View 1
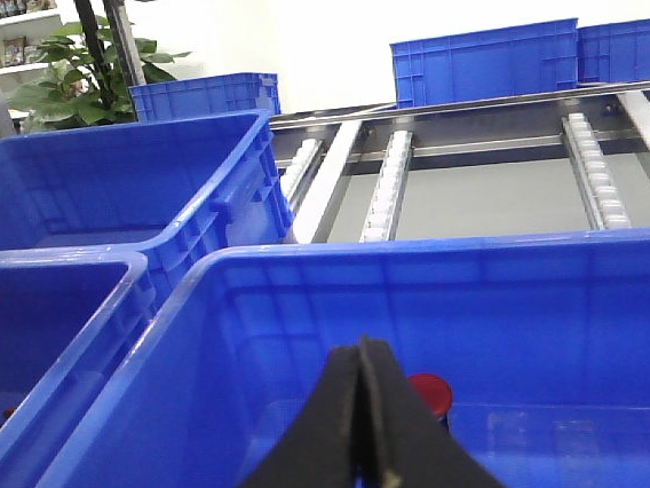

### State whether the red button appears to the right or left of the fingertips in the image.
right

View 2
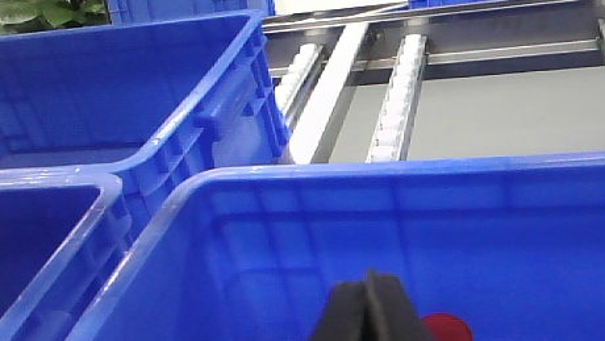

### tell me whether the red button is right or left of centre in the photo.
right

